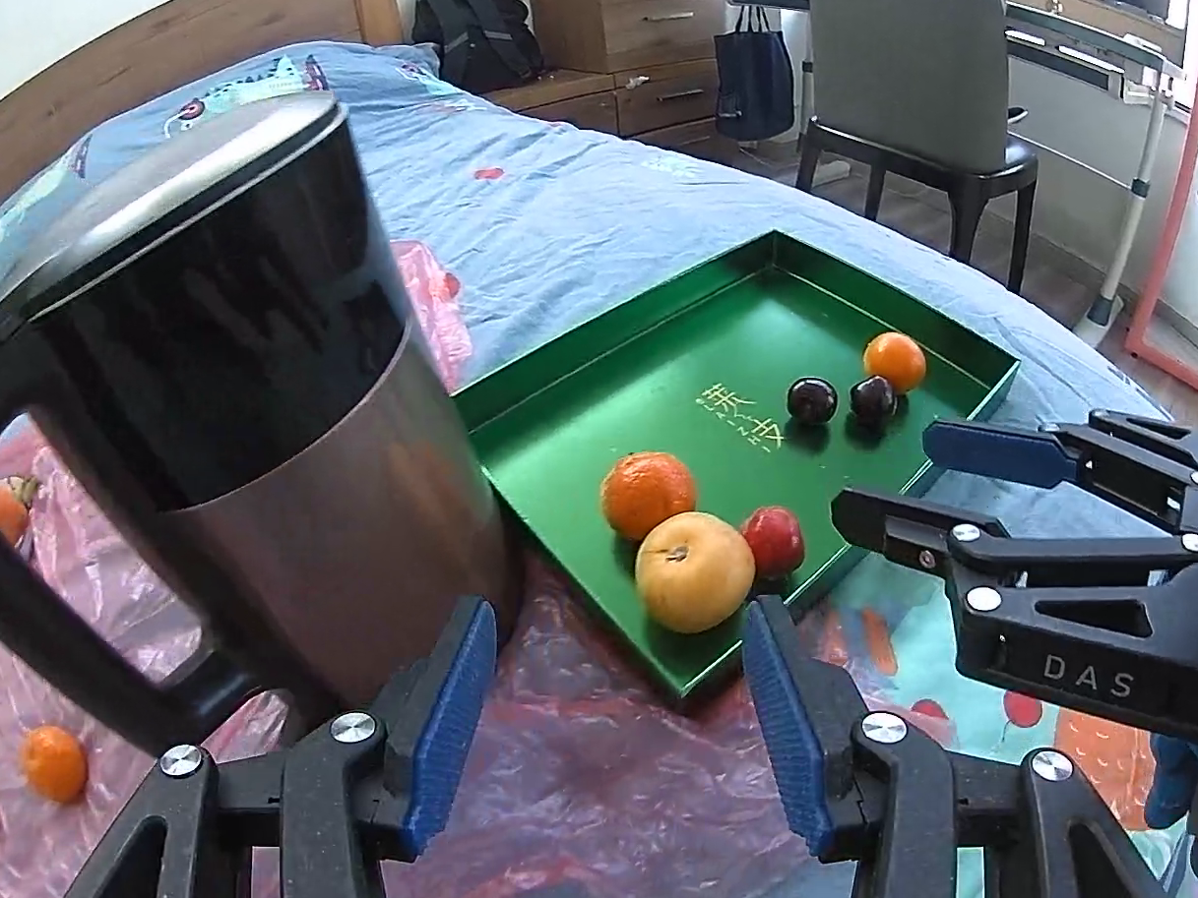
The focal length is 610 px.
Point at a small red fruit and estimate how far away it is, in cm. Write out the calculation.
Pixel: (773, 538)
Endpoints: (763, 508), (787, 576)
Size in pixels = sqrt((787 - 763)**2 + (576 - 508)**2) = 72 px
Real size ~ 3.4 cm
Distance = focal length * real size / size in pixels = 610 * 3.4 / 72 = 28.8 cm
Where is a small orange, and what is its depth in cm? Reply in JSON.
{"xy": [895, 360], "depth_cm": 33.3}
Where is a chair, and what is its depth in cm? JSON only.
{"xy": [906, 78], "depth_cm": 84.2}
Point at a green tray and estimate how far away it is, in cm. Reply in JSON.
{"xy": [570, 402], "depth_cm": 37.7}
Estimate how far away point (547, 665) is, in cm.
25.4
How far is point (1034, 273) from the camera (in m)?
1.35
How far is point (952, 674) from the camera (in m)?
0.23
